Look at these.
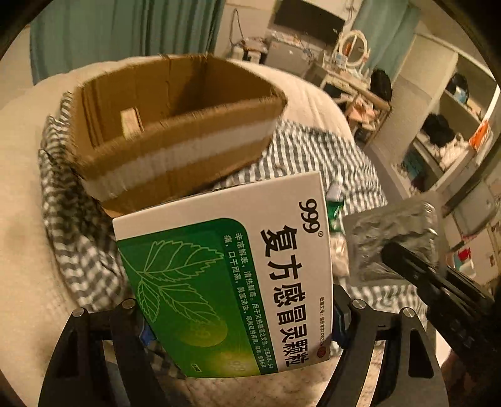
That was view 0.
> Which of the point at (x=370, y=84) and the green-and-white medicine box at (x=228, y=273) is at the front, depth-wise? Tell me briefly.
Should be the green-and-white medicine box at (x=228, y=273).
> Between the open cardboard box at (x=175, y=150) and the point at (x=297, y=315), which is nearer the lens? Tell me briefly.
The point at (x=297, y=315) is the nearer one.
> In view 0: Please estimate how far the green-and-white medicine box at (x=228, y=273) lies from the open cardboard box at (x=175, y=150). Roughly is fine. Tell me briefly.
I get 6 in.
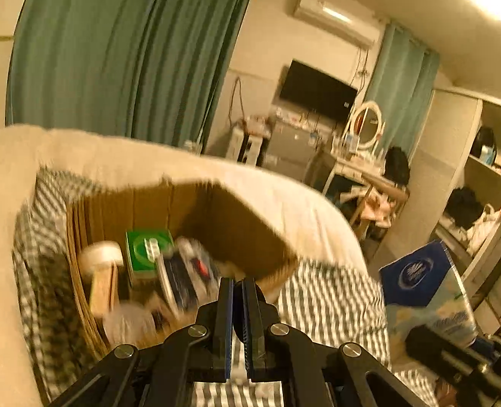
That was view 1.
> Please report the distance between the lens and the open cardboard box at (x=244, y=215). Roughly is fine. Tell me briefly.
It's about 15 in away.
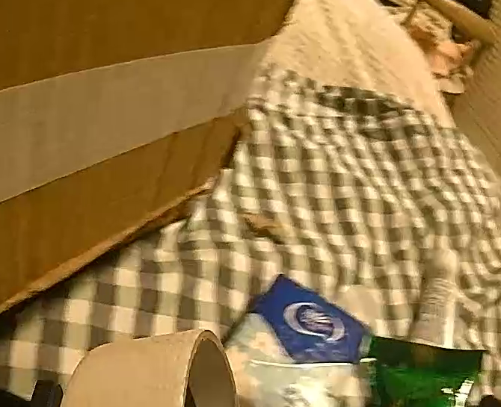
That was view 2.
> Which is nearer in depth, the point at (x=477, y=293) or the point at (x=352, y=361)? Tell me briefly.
Pretty sure it's the point at (x=352, y=361).
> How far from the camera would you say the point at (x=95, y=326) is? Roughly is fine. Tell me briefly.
About 6 in from the camera.
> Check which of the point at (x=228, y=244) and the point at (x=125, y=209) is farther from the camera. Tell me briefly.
The point at (x=228, y=244) lies farther out.
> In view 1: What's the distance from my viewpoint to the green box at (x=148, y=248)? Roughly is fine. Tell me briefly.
13 in from the camera.
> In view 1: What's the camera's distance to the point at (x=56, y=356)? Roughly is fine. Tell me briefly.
The depth is 6 in.
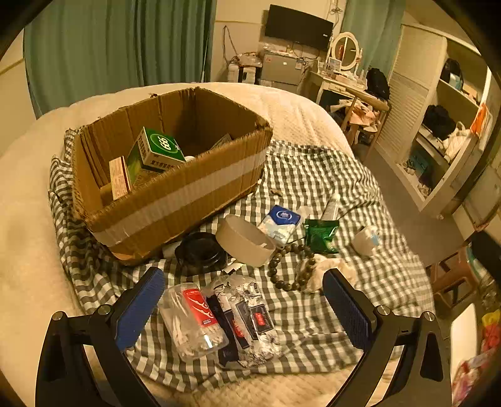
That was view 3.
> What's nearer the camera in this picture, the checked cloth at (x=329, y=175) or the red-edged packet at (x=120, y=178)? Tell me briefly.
The red-edged packet is closer to the camera.
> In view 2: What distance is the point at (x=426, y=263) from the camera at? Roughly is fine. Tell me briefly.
It's about 11 in away.
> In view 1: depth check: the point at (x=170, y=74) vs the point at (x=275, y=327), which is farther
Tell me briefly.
The point at (x=170, y=74), by depth.
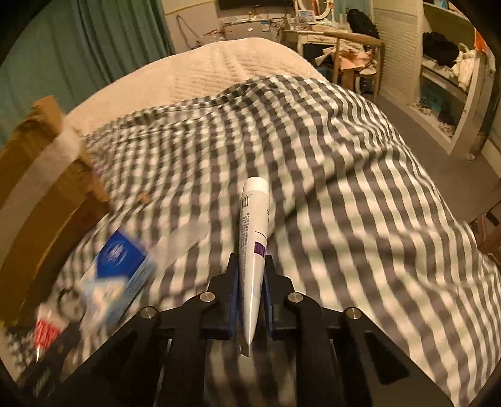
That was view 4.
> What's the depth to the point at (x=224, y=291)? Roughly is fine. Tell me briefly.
Depth: 3 in.
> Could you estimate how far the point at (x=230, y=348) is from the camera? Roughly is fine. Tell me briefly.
4 in from the camera.
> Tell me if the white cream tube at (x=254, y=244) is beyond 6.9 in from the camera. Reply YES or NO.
NO.
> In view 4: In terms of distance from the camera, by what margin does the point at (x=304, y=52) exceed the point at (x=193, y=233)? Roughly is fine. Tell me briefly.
By about 43 in.
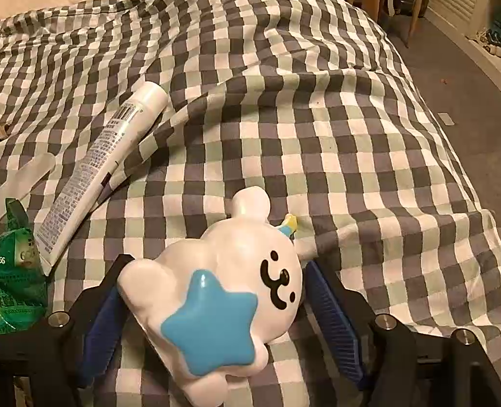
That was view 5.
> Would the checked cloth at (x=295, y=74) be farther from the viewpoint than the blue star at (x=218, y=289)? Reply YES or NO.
YES.
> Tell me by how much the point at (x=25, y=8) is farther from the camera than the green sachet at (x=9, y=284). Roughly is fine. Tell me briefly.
Approximately 5 in.
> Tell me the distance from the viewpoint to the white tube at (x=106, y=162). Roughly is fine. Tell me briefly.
It's about 5 in away.
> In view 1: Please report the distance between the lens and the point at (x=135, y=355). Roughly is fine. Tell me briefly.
Roughly 2 in from the viewpoint.
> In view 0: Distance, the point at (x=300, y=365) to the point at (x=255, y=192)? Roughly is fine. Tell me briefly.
It's about 3 in.
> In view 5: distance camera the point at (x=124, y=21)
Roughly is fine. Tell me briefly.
Somewhere near 9 in.
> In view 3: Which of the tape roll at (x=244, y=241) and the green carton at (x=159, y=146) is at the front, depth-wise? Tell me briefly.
The closer one is the tape roll.
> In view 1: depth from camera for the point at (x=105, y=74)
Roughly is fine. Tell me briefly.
Estimated at 56 in.
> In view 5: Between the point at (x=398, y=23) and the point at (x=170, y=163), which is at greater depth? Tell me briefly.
The point at (x=398, y=23) is farther.
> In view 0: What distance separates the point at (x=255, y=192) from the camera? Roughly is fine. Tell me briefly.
That's 2 in.
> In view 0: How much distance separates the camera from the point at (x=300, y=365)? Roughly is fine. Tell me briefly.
The depth is 3 in.
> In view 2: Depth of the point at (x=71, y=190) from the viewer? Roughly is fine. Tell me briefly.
Roughly 4 in.
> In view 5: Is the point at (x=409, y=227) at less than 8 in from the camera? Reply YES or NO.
YES.
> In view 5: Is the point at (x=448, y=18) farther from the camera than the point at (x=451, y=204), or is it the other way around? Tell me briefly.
the point at (x=448, y=18)
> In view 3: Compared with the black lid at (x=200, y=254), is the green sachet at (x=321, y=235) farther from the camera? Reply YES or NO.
YES.
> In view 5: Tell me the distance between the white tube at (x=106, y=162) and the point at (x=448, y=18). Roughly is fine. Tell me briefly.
Looks like 94 in.
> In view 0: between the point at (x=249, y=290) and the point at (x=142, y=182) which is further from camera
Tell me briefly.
The point at (x=142, y=182) is further.
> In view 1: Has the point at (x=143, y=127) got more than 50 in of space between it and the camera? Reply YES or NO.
YES.
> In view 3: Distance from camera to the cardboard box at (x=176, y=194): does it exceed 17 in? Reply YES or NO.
NO.
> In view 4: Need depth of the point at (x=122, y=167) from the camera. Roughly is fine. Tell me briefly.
Close to 8 in.
